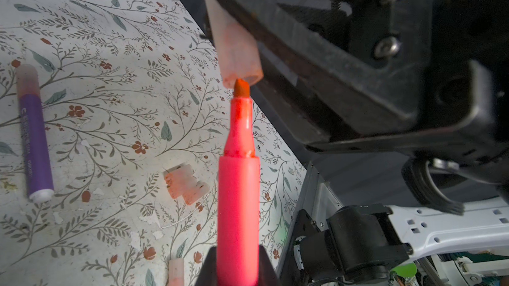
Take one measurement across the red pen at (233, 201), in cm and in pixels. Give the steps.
Real size ≈ 1.4 cm
Edges: (218, 201), (259, 202)
Apparent size = √((259 − 218)² + (202 − 201)²) = 41 px
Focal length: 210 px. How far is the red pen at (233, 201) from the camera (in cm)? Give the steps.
Depth = focal length × real size / apparent size = 210 × 1.4 / 41 = 7.2 cm
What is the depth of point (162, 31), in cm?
43.5
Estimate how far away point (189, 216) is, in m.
0.261
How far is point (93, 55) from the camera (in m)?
0.286
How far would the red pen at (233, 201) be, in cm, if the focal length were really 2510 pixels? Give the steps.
Depth = focal length × real size / apparent size = 2510 × 1.4 / 41 = 85.7 cm
